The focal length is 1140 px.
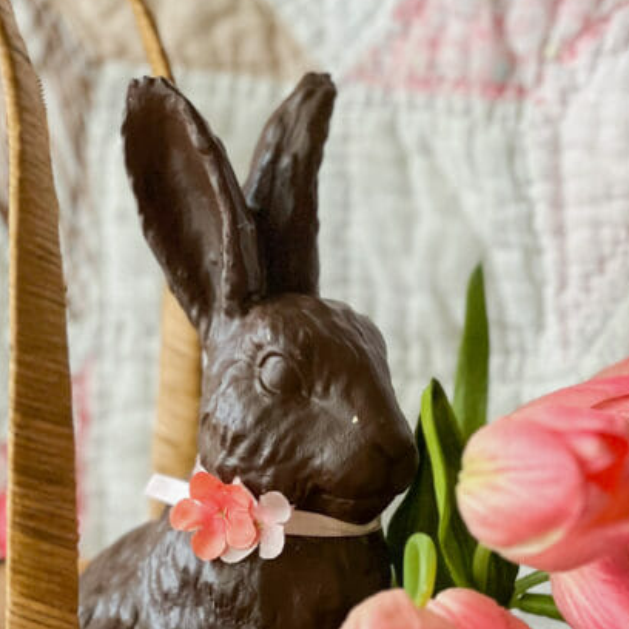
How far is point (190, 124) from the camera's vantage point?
0.53 metres

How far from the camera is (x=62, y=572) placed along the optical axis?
1.37 feet

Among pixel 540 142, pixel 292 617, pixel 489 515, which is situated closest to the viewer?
pixel 489 515

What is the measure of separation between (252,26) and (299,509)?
464mm

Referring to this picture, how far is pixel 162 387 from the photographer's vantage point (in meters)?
0.70

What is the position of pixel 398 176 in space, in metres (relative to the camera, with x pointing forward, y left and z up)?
(0.83, -0.06, 0.10)

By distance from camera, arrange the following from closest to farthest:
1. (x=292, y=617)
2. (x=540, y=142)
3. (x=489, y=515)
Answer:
(x=489, y=515)
(x=292, y=617)
(x=540, y=142)

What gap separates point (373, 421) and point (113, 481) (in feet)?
1.36

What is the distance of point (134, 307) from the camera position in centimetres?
87

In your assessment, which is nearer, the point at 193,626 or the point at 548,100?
the point at 193,626

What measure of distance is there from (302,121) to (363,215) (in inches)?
10.6

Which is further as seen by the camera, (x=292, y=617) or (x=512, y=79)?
(x=512, y=79)

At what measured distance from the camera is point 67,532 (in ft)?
1.38

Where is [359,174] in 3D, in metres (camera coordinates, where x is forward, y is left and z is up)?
(0.84, -0.03, 0.10)

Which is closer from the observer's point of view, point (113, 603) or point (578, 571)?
point (578, 571)

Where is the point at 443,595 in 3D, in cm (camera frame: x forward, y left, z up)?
(39, -4, -10)

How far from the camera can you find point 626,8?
758 millimetres

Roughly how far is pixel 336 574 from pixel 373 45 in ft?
1.50

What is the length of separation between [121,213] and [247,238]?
1.17 ft

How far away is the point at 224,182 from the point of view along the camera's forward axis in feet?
1.72

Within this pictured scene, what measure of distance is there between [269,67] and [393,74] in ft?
0.31

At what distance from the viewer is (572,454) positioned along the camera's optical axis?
34 cm

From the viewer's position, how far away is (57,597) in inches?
16.3
